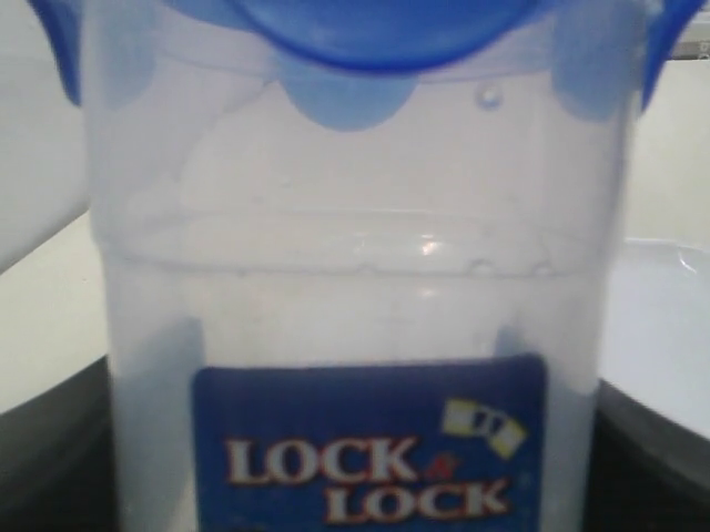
Prompt: Work out how far point (649, 241) is from the camera's viewpoint. Answer in centimetres.
Response: Roughly 37.1 cm.

Prompt: is point (690, 341) further away than 14 cm from cam
Response: yes

Prompt: Which one is more in the foreground, point (679, 390) or point (634, 190)?
Response: Point (679, 390), by the look of it.

Prompt: What is the distance between point (679, 177) and point (634, 190), measured point to point (centimetres)?
Response: About 4.4 cm.

Prompt: At what distance from the camera does point (662, 131) appear (centimetres)?
Response: 53.5 cm, roughly.

Prompt: What's the z-distance of point (679, 177) from the camera (centimetres)?
Response: I'd estimate 44.9 cm.

Prompt: Find the distance between point (649, 241) and point (679, 390). Answer in centimetres.
Response: Best guess: 14.2 cm.

Prompt: Point (52, 144): less than 19 cm from camera?
Response: no

